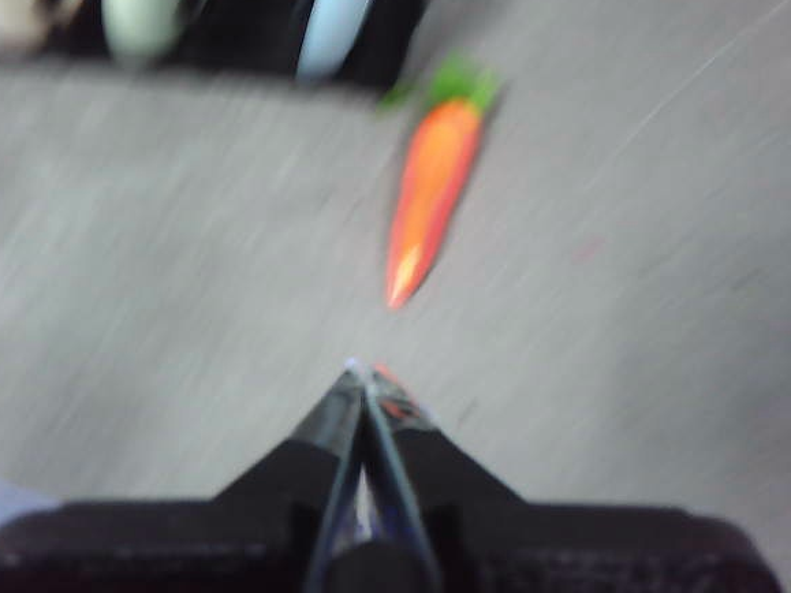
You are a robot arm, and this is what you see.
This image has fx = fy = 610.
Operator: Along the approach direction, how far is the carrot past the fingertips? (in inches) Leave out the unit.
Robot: 11.7
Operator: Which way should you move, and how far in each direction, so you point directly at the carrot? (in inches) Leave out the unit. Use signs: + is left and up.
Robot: [-2.2, +0.0]
